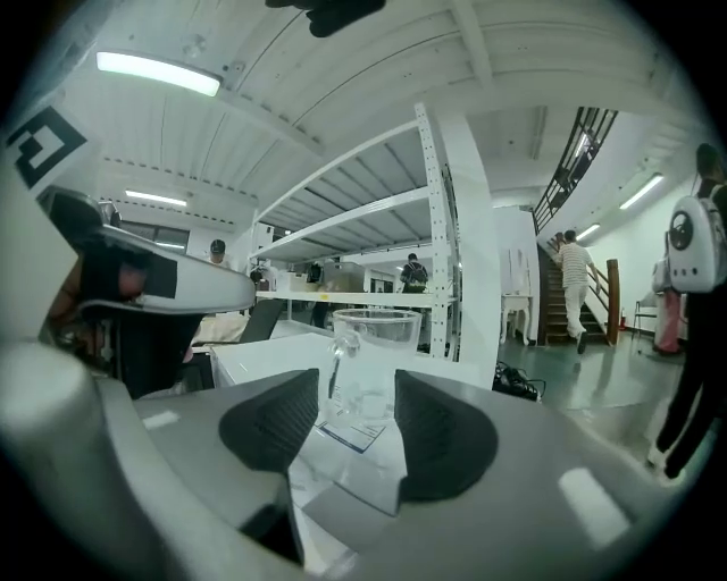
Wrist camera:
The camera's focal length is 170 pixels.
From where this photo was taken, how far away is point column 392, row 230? 1.05m.
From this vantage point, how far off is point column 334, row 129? 1.51m.
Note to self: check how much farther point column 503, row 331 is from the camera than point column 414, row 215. 1.31m.
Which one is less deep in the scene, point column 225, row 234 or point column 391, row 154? Point column 391, row 154.
